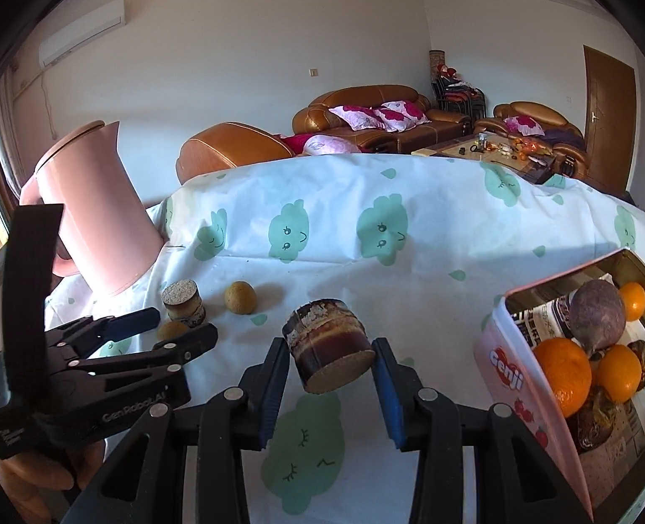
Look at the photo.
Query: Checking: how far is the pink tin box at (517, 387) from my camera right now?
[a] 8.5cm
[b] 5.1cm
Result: a
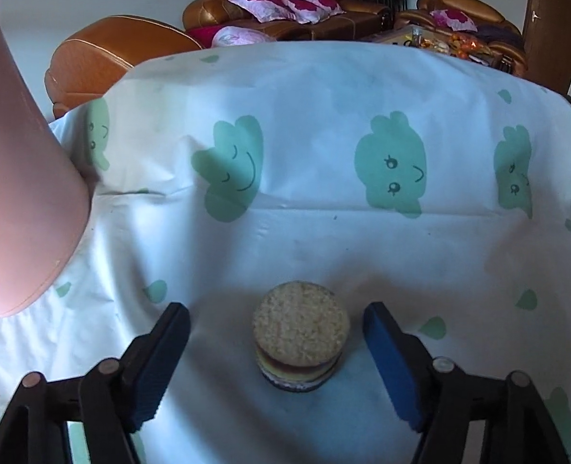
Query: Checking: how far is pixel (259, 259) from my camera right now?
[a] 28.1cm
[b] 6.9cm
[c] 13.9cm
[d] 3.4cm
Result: c
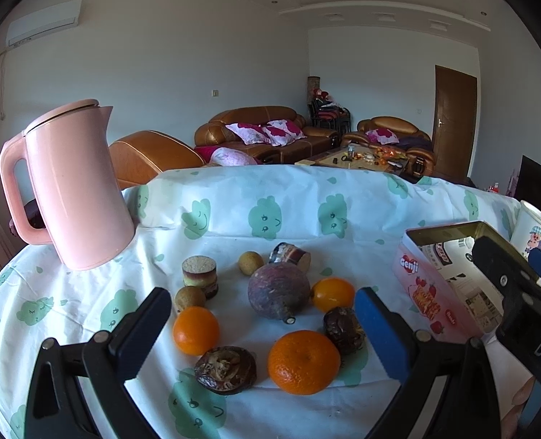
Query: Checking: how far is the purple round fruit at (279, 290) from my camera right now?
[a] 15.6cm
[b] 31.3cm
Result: a
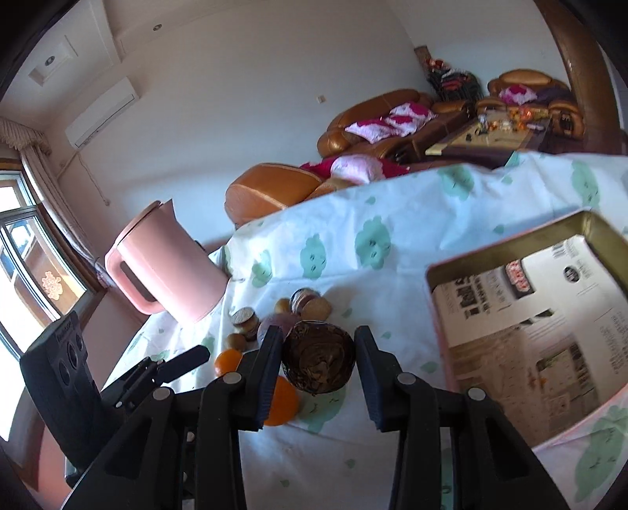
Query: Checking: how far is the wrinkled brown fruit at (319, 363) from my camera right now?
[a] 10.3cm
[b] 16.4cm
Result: a
